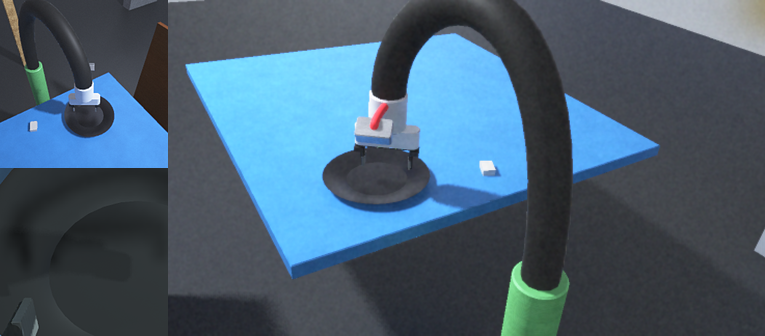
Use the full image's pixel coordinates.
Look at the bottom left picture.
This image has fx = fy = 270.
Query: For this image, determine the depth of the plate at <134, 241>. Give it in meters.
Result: Approx. 0.173 meters
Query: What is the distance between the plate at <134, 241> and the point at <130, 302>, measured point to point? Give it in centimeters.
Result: Approx. 5.1 centimeters
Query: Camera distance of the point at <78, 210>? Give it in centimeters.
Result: Approx. 16.4 centimeters
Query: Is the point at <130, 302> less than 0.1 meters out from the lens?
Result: Nope
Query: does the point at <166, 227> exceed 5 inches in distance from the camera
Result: Yep
